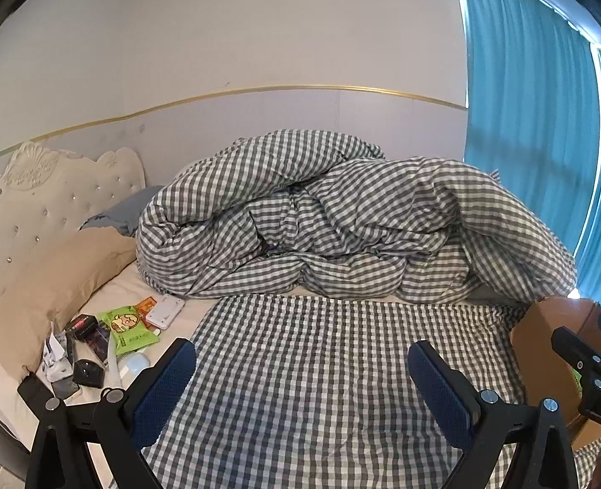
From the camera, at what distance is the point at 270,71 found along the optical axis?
3.752 feet

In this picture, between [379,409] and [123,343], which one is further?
[123,343]

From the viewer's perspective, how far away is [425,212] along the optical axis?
1.687ft

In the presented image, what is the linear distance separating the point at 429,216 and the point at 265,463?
0.558 metres

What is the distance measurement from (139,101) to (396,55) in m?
1.527

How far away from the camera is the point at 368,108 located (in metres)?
1.186

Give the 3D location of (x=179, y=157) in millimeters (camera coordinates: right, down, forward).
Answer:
(-738, -548, 1405)

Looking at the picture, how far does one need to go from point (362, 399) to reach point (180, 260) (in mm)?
447

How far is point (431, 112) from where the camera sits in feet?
3.724

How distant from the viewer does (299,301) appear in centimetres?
59.7

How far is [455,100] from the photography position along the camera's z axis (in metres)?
1.074

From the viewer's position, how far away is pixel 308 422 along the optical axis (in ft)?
1.111

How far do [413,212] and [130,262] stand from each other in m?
0.894

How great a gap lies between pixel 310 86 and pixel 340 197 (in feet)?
3.089

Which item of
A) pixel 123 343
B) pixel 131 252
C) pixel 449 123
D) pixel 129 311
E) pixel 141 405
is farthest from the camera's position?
pixel 449 123

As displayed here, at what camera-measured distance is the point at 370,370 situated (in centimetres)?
42.4

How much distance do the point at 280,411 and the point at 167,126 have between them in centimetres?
158.9

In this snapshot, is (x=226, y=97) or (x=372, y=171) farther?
(x=226, y=97)

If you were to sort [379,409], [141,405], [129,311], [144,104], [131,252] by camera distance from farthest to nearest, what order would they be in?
[144,104], [131,252], [129,311], [379,409], [141,405]

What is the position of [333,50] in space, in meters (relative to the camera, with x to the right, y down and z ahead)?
(0.166, -1.009, 1.057)

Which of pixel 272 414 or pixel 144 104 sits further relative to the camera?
pixel 144 104

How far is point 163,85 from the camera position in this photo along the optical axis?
46.91 inches

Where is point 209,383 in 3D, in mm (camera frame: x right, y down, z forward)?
(-166, 245, 398)
